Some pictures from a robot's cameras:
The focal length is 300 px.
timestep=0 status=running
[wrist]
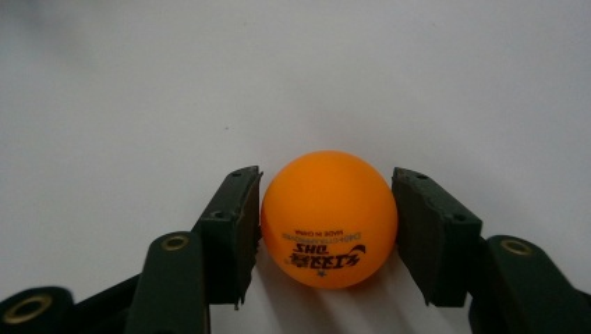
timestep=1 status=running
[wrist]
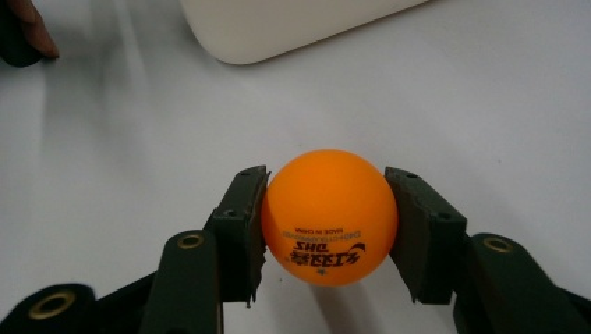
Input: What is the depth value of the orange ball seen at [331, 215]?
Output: 6.1 centimetres
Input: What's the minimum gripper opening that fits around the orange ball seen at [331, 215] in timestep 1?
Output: 3.1 centimetres
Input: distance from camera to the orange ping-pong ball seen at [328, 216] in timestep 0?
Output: 6.3 centimetres
